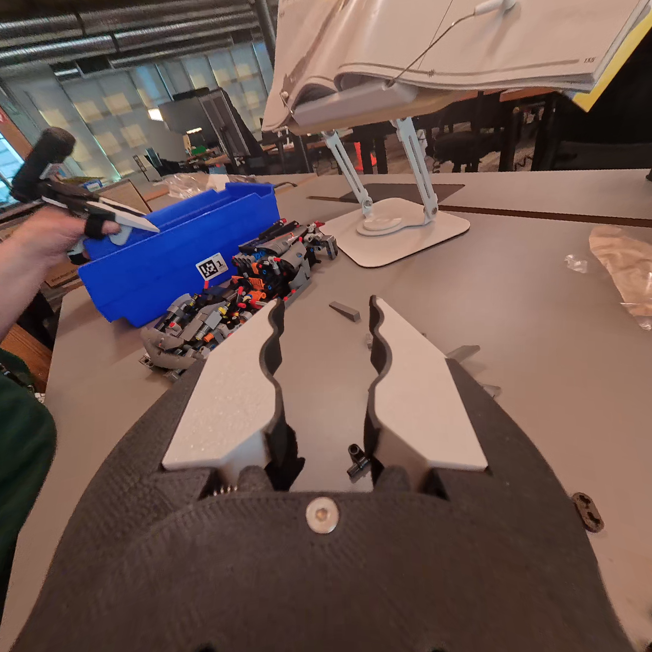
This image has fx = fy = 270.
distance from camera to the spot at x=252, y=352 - 9 cm.
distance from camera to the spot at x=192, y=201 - 53 cm.
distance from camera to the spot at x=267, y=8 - 84 cm.
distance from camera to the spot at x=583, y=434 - 16 cm.
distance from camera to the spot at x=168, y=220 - 52 cm.
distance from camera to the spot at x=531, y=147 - 252 cm.
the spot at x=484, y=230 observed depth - 36 cm.
